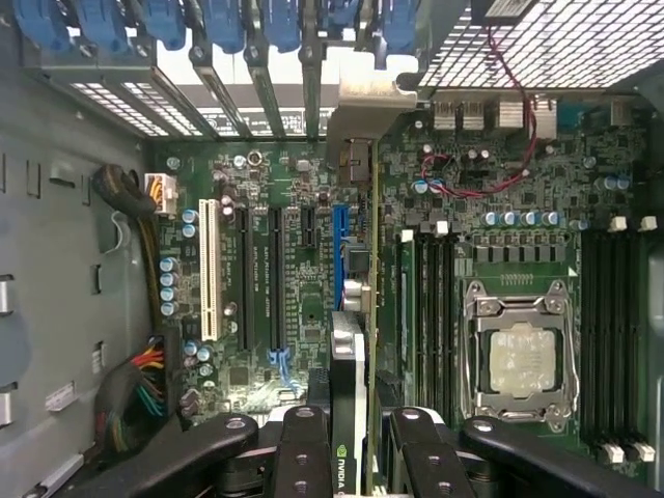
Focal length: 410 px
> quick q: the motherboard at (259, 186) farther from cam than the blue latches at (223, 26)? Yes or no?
yes
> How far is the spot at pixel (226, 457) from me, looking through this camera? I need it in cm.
9.0 cm
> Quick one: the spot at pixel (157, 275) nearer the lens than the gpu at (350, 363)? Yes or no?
no
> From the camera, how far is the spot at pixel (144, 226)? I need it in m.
0.244 m
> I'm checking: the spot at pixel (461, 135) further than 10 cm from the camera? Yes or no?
yes
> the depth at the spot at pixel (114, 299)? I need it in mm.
217 mm
